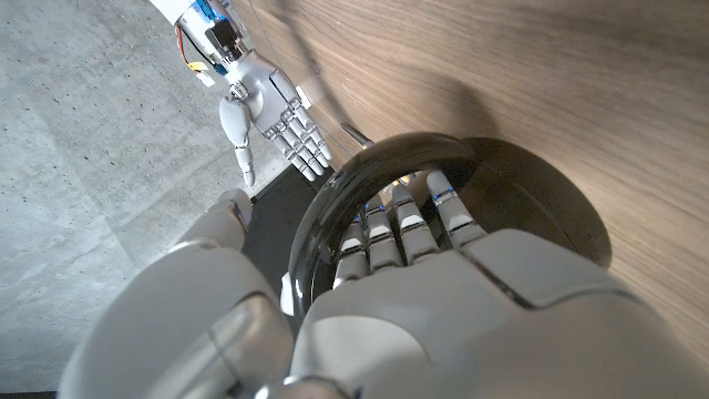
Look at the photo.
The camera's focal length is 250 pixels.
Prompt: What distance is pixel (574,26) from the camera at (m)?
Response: 0.117

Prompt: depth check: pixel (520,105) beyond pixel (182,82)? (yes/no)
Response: no

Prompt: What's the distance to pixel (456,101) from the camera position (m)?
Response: 0.209

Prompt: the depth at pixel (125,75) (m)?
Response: 0.668

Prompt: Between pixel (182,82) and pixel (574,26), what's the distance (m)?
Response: 0.915

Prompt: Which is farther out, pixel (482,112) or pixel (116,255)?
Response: pixel (116,255)

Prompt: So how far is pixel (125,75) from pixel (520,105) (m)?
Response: 0.917

